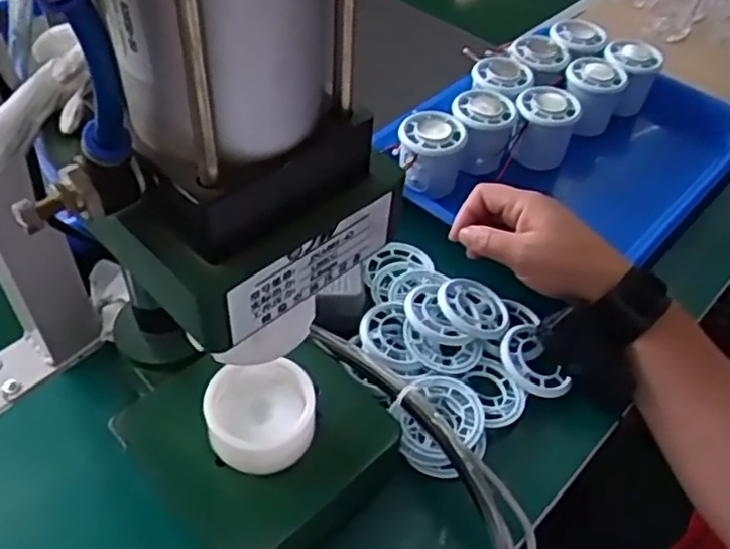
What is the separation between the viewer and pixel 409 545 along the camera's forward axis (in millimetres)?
465

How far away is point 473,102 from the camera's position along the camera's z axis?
2.128 feet

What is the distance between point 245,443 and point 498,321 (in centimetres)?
22.9

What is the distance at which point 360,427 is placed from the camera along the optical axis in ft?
1.410

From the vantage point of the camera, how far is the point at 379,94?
902mm

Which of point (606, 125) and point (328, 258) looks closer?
point (328, 258)

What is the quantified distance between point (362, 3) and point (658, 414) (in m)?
0.563

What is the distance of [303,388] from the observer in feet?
1.375

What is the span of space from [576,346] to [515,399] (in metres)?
0.055

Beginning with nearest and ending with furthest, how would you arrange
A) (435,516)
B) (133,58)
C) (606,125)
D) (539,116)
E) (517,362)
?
(133,58), (435,516), (517,362), (539,116), (606,125)

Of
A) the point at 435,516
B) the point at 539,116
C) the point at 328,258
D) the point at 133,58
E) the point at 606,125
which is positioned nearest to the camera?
the point at 133,58

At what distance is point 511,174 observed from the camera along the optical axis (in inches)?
26.79

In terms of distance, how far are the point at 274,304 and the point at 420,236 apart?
13.81 inches

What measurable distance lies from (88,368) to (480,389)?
0.275 m

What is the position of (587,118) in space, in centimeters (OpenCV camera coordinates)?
(22.6, -15.8, 71.8)

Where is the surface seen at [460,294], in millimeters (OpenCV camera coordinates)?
(72, 15, 534)

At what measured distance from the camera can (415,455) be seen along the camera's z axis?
1.481 feet

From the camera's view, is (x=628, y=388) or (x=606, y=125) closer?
(x=628, y=388)

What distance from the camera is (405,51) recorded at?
85.0cm

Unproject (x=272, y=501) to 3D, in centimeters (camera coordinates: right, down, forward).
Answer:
(-5.1, 12.6, 39.3)

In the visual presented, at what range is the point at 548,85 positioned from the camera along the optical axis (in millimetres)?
704

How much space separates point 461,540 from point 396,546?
0.140 feet

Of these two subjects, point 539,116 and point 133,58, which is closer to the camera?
point 133,58
